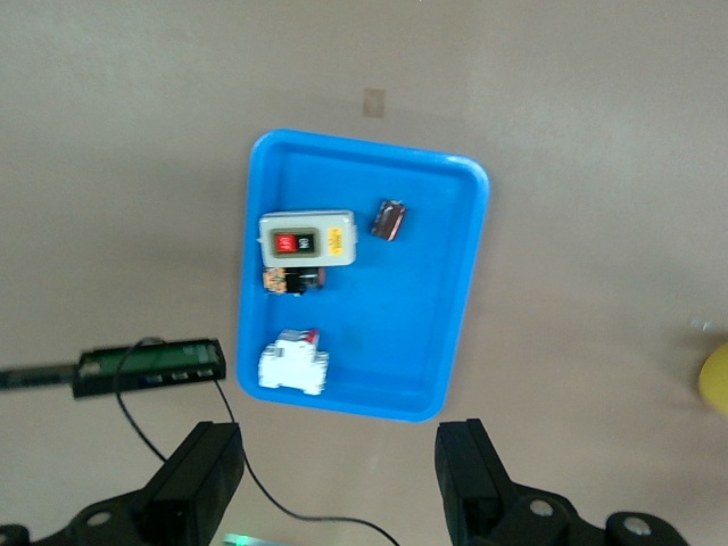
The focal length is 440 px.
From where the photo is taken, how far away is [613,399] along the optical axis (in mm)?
574

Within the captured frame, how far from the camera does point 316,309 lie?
555mm

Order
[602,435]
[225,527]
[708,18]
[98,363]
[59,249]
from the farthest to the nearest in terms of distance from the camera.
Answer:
[225,527]
[602,435]
[59,249]
[708,18]
[98,363]

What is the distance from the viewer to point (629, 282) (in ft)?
1.735

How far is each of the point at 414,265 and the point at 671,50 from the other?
0.351 metres

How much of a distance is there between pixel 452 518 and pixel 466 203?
407 mm

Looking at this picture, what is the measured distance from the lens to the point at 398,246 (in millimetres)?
527

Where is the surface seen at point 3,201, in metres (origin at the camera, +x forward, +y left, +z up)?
(0.531, 0.442, 0.092)

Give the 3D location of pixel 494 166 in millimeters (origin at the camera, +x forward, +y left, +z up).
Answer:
(497, -143, 126)

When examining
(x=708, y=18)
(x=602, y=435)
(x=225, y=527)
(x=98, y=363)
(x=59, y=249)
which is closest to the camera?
(x=98, y=363)

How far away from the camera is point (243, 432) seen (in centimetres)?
61.2

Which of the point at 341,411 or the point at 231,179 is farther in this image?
the point at 341,411

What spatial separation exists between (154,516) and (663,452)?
2.241 feet

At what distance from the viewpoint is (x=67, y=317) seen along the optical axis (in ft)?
1.879

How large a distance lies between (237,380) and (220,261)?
15.1 centimetres

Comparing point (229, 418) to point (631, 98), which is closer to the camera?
point (631, 98)

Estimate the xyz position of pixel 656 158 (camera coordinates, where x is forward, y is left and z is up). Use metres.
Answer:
(0.487, -0.322, 0.133)

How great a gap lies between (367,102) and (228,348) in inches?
13.82

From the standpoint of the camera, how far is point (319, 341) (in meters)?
0.568

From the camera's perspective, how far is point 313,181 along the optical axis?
1.674 ft

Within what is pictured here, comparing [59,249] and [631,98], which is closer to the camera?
[631,98]

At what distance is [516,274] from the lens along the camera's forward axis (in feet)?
1.745

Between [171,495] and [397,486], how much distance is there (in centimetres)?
56.5
